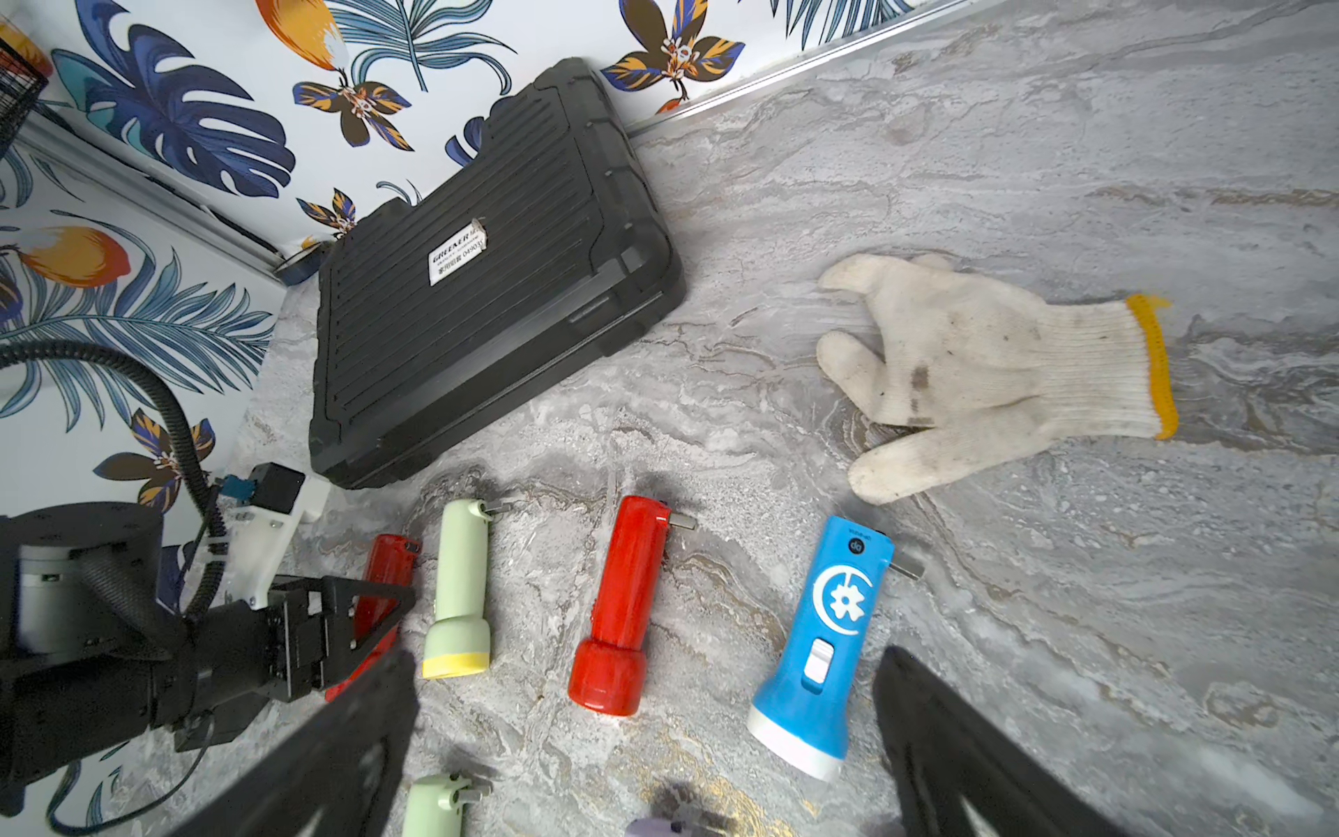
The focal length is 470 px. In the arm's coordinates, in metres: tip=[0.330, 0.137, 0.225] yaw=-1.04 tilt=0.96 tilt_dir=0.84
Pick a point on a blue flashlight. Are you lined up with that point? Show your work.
Blue flashlight: at (824, 636)
Where the gripper would land, going straight down: (792, 656)
Error right in the image ≈ 0.017 m
Error up in the image ≈ 0.010 m
Image right, in the arm's axes = (cos(yaw), sin(yaw)) = (cos(-1.04), sin(-1.04)) = (0.506, -0.862)
Image up, in the arm's axes = (-sin(yaw), cos(yaw)) = (0.862, 0.506)
Move = error right · image right + error up · image up = 0.017 · (0.506, -0.862) + 0.010 · (0.862, 0.506) = (0.017, -0.010) m
New position = tip + move = (0.330, 0.137) + (0.017, -0.010) = (0.347, 0.127) m
Distance to move = √(0.017² + (-0.010)²) = 0.01972 m
Lined up (within 0.02 m)? 0.01972 < 0.02, so yes
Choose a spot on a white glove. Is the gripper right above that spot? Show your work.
White glove: at (992, 371)
Where the gripper would land, going straight down: (792, 656)
Error right in the image ≈ 0.125 m
Error up in the image ≈ 0.139 m
Image right, in the arm's axes = (cos(yaw), sin(yaw)) = (cos(-1.04), sin(-1.04)) = (0.506, -0.862)
Image up, in the arm's axes = (-sin(yaw), cos(yaw)) = (0.862, 0.506)
Move = error right · image right + error up · image up = 0.125 · (0.506, -0.862) + 0.139 · (0.862, 0.506) = (0.183, -0.037) m
New position = tip + move = (0.330, 0.137) + (0.183, -0.037) = (0.513, 0.100) m
Distance to move = √(0.183² + (-0.037)²) = 0.187 m
Lined up (within 0.02 m)? 0.187 ≥ 0.02, so no
